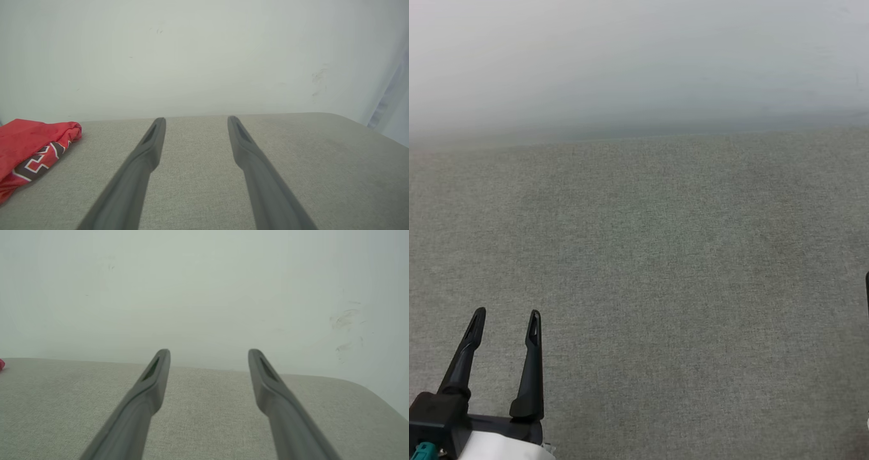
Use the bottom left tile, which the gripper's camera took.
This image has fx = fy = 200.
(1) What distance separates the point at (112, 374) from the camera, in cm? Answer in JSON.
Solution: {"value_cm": 46.0}
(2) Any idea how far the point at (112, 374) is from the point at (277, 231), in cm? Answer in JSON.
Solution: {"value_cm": 57.9}
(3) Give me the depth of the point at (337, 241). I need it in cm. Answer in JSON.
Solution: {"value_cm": 52.3}
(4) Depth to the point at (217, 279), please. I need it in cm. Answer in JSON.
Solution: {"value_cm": 59.7}
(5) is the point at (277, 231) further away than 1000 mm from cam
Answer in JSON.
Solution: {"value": false}
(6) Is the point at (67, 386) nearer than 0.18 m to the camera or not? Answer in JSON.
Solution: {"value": false}
